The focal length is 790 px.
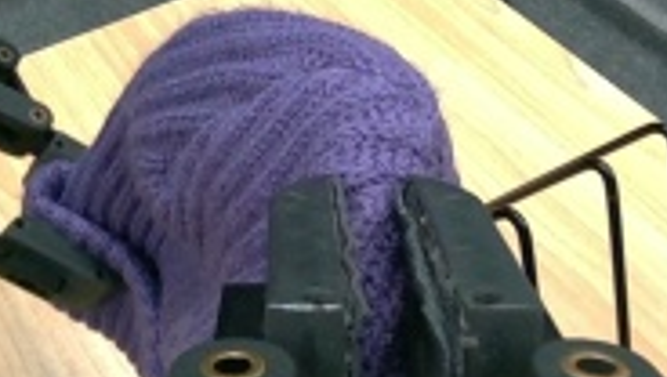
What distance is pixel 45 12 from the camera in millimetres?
1499

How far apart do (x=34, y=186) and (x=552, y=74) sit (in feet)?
1.17

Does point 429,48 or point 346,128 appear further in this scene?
point 429,48

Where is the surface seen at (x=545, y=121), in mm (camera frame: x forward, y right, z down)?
(474, 126, -40)

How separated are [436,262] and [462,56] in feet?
1.43

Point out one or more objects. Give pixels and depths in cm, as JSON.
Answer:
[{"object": "beanie", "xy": [262, 121], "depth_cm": 14.4}]

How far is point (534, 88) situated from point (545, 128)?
35mm

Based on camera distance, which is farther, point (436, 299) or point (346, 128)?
point (346, 128)

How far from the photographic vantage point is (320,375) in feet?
0.25

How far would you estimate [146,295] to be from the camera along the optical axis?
0.21 meters

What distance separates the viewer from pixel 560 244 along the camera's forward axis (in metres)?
0.41

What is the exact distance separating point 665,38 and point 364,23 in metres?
1.12

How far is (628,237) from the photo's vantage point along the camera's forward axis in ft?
1.38

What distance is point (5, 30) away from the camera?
145.6cm

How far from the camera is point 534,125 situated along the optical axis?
1.550 feet

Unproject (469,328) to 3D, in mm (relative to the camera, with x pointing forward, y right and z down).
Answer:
(76, 13, 13)

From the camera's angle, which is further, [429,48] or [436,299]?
[429,48]

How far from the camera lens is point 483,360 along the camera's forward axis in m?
0.08
